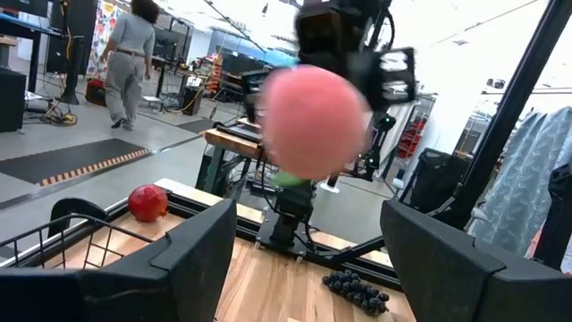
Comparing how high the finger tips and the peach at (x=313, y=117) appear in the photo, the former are lower.
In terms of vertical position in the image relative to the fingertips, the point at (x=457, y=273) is further down.
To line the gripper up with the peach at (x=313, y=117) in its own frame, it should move 0.5 cm right and 2.1 cm up.
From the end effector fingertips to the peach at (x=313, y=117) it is 8.1 cm.
